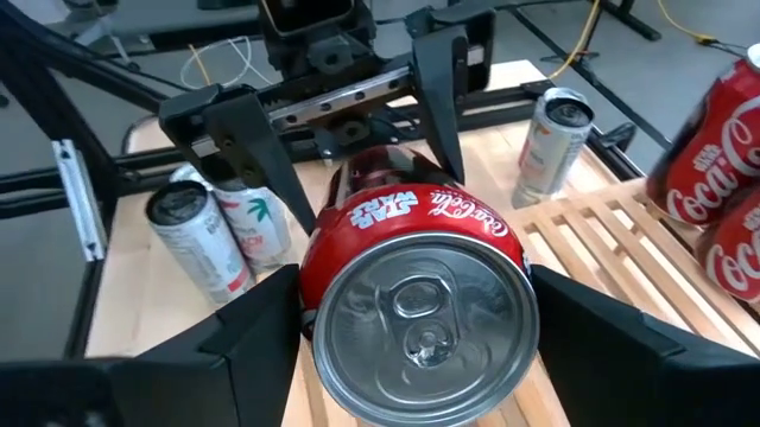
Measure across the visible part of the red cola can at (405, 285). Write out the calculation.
True size ≈ 5.4 cm
Endpoints: (302, 285), (530, 285)
Size in the image = 530 - 302 = 228 px
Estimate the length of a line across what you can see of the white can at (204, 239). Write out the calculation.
True size ≈ 5.5 cm
Endpoints: (176, 258), (226, 225)
Size in the image = √((226 - 176)² + (258 - 225)²) = 60 px
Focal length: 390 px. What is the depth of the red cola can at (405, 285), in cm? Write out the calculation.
Depth = focal length · true size / size in the image = 390 · 5.4 / 228 = 9.2 cm
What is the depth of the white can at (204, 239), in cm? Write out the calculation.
Depth = focal length · true size / size in the image = 390 · 5.5 / 60 = 35.8 cm
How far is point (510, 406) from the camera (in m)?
0.226
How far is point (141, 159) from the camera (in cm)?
58.2
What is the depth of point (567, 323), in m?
0.084
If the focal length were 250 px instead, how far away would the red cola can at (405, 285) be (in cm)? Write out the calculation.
Depth = focal length · true size / size in the image = 250 · 5.4 / 228 = 5.9 cm
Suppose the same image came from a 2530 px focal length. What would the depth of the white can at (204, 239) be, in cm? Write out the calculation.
Depth = focal length · true size / size in the image = 2530 · 5.5 / 60 = 231.9 cm
